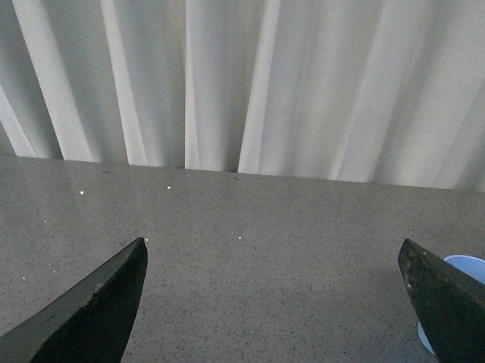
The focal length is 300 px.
Q1. Must the jaws be moved left so they line up with the blue cup near (470, 266)?
A1. no

Q2. How far above or below the gripper's pointing line does the blue cup near (470, 266) sit in the in-hand camera? [centimeters] Digits only. Positive means up.
A2. -17.0

Q3. How far must you still advance to be level with the blue cup near (470, 266)? [centimeters] Digits only.
A3. 16.1

